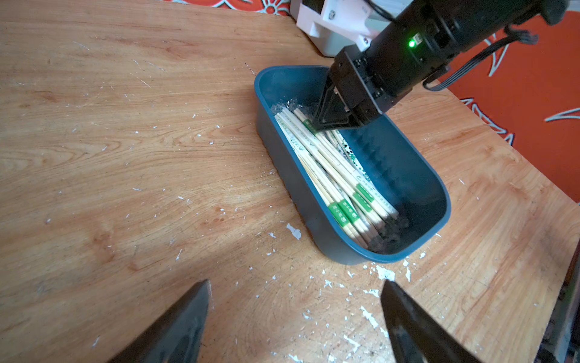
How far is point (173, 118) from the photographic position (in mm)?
253

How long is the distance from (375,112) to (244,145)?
158 mm

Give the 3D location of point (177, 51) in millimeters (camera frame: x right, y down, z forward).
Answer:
(-183, -186, 323)

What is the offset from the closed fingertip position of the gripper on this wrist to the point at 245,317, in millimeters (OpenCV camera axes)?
(-39, 59, 73)

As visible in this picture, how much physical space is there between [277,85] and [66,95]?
241mm

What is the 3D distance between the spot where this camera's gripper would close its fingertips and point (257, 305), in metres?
0.10

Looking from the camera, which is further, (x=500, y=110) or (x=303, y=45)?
(x=500, y=110)

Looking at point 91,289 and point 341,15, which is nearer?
point 91,289

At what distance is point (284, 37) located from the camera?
454 millimetres

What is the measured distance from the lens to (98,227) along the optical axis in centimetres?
17.1

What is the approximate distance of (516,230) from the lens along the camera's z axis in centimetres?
33.3

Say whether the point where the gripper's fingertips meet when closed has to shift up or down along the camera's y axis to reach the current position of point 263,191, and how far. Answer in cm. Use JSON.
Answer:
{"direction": "up", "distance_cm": 3.5}

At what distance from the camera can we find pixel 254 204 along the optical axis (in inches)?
8.80

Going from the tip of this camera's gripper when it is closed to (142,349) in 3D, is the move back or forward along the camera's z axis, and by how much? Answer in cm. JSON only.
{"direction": "back", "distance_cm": 3.4}

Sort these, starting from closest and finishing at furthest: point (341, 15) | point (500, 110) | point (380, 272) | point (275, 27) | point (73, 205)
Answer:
point (73, 205) → point (380, 272) → point (341, 15) → point (275, 27) → point (500, 110)

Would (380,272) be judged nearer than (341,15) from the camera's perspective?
Yes

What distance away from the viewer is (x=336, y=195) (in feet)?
0.80

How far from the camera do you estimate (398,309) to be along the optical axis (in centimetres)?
7.5

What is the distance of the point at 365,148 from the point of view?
304mm

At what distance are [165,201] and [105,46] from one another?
25.5 centimetres

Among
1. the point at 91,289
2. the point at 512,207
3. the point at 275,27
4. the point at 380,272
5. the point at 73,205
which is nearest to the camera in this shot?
the point at 91,289

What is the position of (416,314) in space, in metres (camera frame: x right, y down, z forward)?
(0.045, 0.046, 0.073)

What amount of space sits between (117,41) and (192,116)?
173 mm

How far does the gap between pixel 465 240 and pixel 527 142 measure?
17.61 inches

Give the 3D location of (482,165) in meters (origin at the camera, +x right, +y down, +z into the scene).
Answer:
(0.389, -0.021, 0.413)

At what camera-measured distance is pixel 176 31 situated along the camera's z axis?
353 millimetres

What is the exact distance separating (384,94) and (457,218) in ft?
0.78
